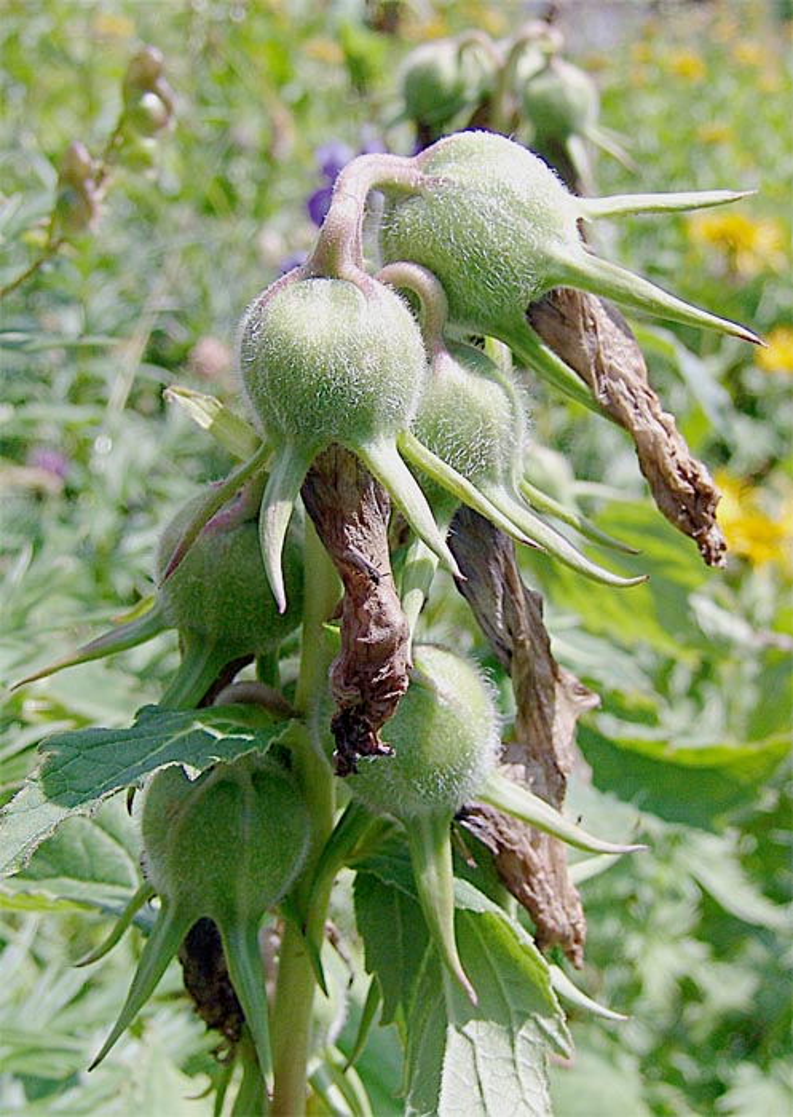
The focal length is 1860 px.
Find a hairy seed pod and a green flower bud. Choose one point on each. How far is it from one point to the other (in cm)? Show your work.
Hairy seed pod: at (332, 394), depth: about 16.9 cm
Green flower bud: at (434, 777), depth: about 18.6 cm
Gap across the image: about 3.8 cm
Depth gap = 18.6 - 16.9 = 1.7 cm
Distance = sqrt(gap across the image^2 + depth gap^2) = sqrt(3.8^2 + 1.7^2) = 4.2 cm
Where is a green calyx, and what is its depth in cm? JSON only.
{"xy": [517, 235], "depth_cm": 18.1}
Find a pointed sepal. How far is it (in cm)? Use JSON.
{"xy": [639, 294], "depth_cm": 17.9}
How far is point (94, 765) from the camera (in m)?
0.176
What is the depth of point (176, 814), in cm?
19.2
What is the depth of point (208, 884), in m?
0.189
